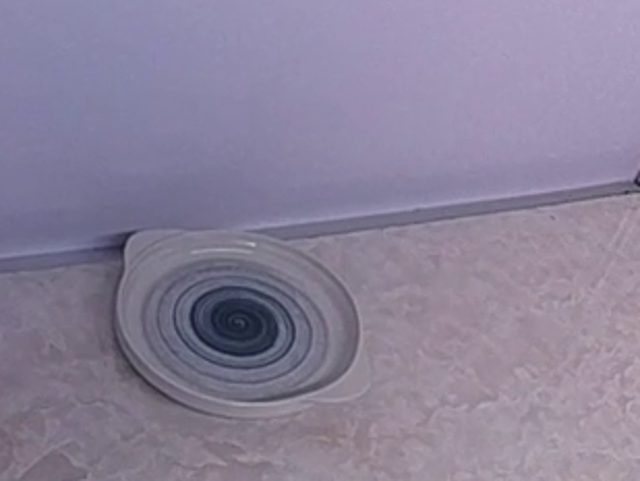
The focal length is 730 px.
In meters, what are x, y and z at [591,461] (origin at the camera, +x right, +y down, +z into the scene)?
(0.214, 0.171, 0.531)

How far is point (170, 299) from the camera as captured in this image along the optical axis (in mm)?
554

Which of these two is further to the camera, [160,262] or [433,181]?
[433,181]

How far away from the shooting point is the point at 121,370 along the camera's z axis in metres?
0.501

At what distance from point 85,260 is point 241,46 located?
219 millimetres

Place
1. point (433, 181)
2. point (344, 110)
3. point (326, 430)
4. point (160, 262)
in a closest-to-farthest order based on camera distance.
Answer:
point (326, 430) < point (160, 262) < point (344, 110) < point (433, 181)

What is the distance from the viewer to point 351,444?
0.498 m

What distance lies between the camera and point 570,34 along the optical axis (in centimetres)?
72.6

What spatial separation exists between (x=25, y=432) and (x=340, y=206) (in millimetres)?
393

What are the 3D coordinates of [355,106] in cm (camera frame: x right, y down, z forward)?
(3.3, -12.0, 65.4)

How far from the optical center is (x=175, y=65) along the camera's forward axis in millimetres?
546

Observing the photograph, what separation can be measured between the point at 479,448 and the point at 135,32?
0.399 metres

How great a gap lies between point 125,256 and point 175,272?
4.4 cm

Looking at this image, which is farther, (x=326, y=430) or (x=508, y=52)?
(x=508, y=52)

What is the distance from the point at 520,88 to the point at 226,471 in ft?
1.631

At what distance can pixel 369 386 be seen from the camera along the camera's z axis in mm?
545

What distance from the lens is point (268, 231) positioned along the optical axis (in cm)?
69.2

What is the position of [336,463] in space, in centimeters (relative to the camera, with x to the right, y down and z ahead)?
(1.4, 15.0, 48.2)

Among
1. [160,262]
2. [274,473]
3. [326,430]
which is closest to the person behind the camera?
[274,473]

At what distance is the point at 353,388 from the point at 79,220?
268mm

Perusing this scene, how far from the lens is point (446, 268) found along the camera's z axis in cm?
68.4

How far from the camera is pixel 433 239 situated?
718mm

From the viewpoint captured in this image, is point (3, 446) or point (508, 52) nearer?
point (3, 446)
